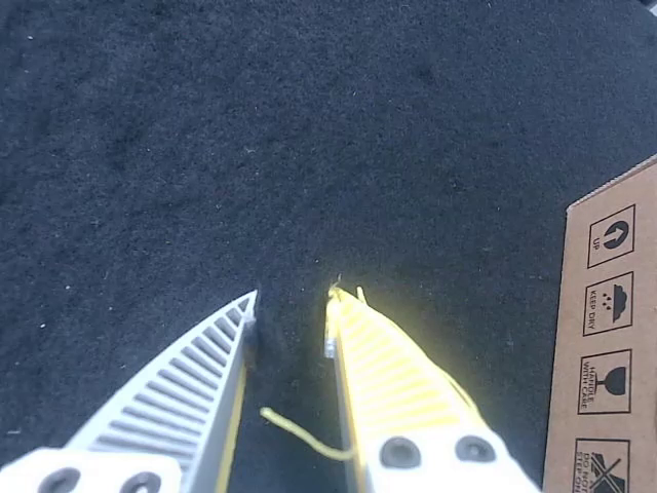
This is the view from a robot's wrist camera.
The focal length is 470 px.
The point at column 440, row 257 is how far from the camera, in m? 0.214
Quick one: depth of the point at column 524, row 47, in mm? 292
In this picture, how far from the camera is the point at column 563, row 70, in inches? 11.6
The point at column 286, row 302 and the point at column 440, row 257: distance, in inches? 3.0
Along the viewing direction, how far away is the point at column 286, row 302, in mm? 185
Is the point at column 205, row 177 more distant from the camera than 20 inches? No
